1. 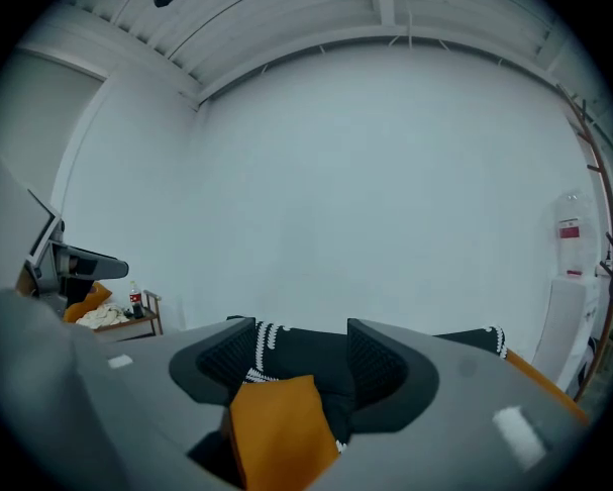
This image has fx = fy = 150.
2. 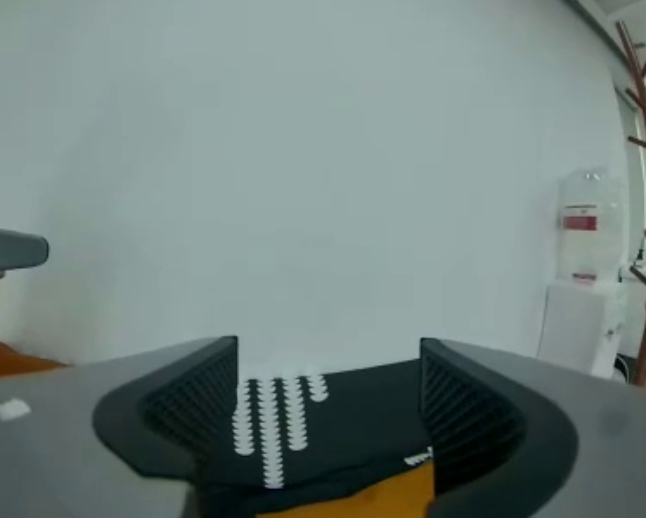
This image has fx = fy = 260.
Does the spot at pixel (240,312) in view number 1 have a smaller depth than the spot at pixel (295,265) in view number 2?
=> no
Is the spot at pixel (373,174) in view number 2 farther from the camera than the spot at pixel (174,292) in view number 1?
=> no
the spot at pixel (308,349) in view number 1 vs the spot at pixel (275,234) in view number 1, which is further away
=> the spot at pixel (275,234) in view number 1
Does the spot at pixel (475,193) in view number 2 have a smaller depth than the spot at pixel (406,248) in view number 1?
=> no
